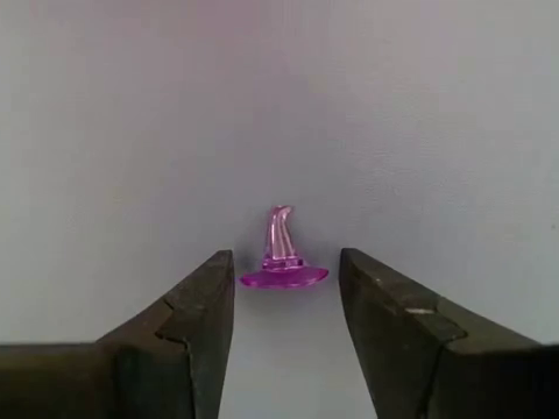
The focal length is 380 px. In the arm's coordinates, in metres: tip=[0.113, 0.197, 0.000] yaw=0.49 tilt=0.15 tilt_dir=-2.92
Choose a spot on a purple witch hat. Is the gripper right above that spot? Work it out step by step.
Purple witch hat: at (284, 258)
Spot straight below the gripper: (286, 272)
Gap right in the picture ≈ 0.000 m
Gap up in the picture ≈ 0.004 m
Picture right, in the arm's axes = (cos(yaw), sin(yaw)) = (cos(0.49), sin(0.49)) = (0.882, 0.471)
Picture up, in the arm's axes = (-sin(yaw), cos(yaw)) = (-0.471, 0.882)
Move = gap right · picture right + gap up · picture up = 0.000 · (0.882, 0.471) + 0.004 · (-0.471, 0.882) = (-0.002, 0.004) m
Target = tip + move = (0.113, 0.197) + (-0.002, 0.004) = (0.111, 0.201) m
Distance to move = √((-0.002)² + 0.004²) = 0.004 m
Lined up (within 0.02 m)? 0.004 < 0.02, so yes
